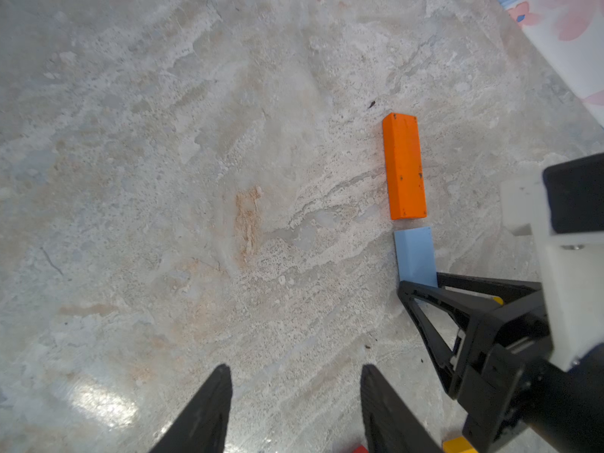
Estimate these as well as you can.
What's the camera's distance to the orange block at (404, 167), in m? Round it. approximately 0.22 m
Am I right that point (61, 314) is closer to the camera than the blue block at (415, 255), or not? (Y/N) Y
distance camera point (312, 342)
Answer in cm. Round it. approximately 19 cm
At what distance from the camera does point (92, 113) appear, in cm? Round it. approximately 16 cm
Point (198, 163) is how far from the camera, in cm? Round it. approximately 18 cm
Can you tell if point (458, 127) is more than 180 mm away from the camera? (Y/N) Y
